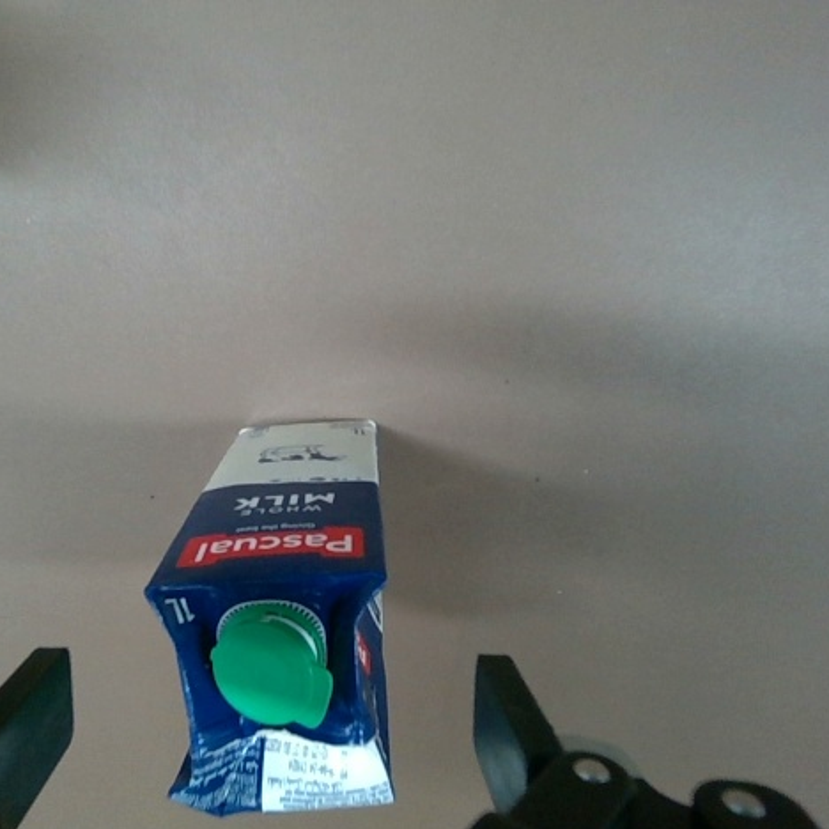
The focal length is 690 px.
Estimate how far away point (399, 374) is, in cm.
36.9
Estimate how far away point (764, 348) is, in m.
0.358
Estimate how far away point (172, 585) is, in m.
0.192
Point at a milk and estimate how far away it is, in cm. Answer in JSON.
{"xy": [275, 613], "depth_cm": 18.4}
